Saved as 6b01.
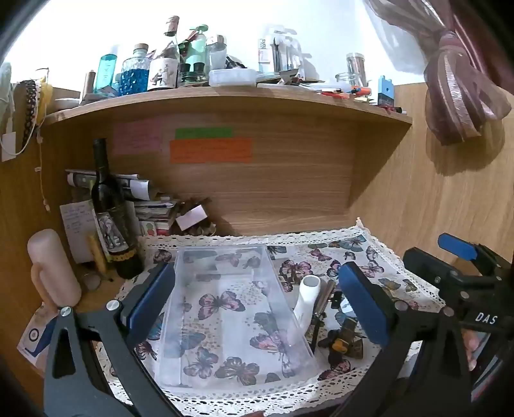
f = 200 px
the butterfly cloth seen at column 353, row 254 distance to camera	18.0 inches
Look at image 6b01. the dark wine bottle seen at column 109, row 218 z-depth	11.5 inches
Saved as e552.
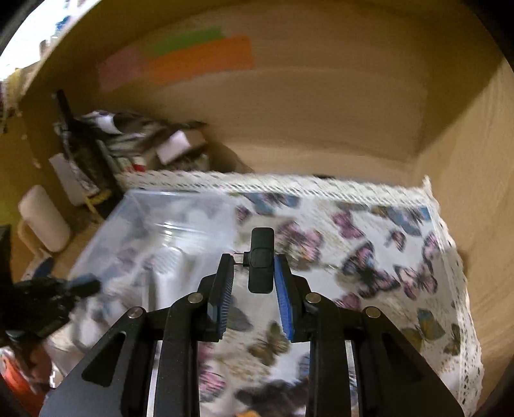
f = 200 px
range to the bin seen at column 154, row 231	11.5 inches
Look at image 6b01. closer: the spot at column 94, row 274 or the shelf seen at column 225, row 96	the shelf seen at column 225, row 96
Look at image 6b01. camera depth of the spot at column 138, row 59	8.8 inches
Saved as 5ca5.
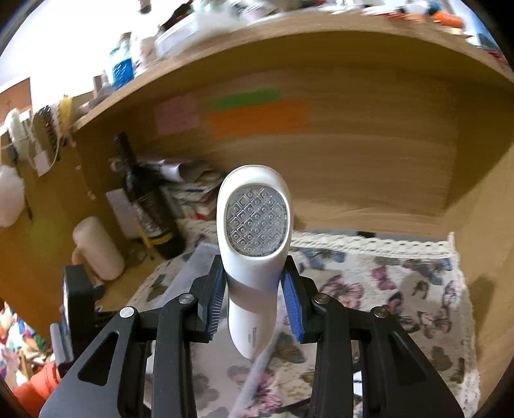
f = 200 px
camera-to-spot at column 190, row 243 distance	17.5 inches
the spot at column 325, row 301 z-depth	3.1 inches
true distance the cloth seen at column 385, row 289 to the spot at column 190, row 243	16.3 inches
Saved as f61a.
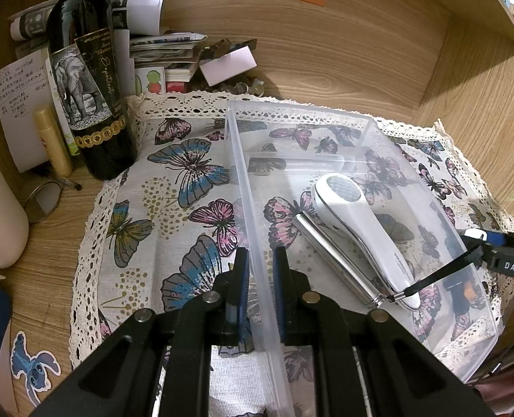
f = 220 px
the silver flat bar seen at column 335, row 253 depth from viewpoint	6.6 inches
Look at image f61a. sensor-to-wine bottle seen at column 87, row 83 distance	5.2 inches
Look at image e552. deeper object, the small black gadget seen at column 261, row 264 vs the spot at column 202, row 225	the spot at column 202, row 225
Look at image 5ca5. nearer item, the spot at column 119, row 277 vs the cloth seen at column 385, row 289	the cloth seen at column 385, row 289
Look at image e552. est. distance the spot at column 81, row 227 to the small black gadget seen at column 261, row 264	18.2 inches
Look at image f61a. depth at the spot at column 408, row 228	8.5 inches
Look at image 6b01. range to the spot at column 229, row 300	12.6 inches
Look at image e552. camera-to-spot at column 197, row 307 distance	2.8 inches
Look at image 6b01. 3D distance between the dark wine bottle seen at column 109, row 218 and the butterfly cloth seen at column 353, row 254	22.0 inches
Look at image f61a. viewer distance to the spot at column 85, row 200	7.7 inches
